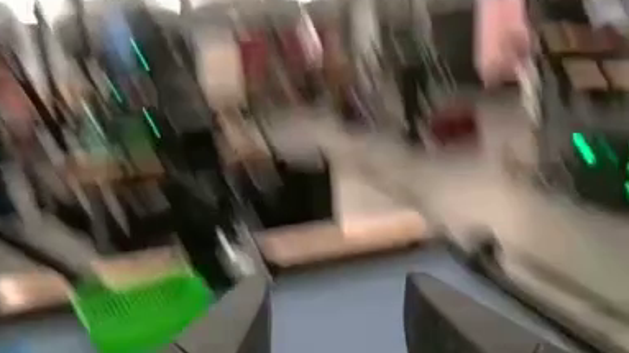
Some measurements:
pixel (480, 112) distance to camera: 4.46 m
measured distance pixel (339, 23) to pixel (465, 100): 1.19 m
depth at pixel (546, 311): 0.60 m
